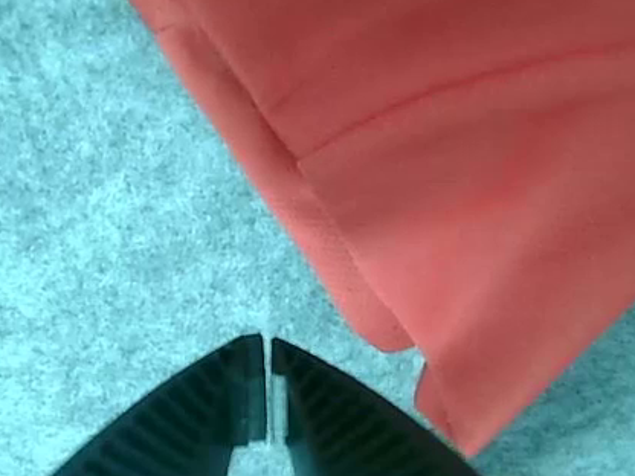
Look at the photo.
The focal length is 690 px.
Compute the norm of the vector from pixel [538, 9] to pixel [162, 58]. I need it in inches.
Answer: Roughly 3.0 in in a straight line.
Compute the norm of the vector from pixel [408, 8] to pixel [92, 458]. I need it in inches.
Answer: Roughly 4.0 in in a straight line.
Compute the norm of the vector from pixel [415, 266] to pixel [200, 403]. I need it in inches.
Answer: Roughly 2.6 in in a straight line.
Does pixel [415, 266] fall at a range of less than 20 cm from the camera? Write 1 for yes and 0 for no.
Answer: 1
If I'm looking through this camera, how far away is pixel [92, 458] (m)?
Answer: Estimated at 0.094 m.
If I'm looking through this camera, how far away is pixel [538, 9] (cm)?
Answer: Depth: 14.1 cm.
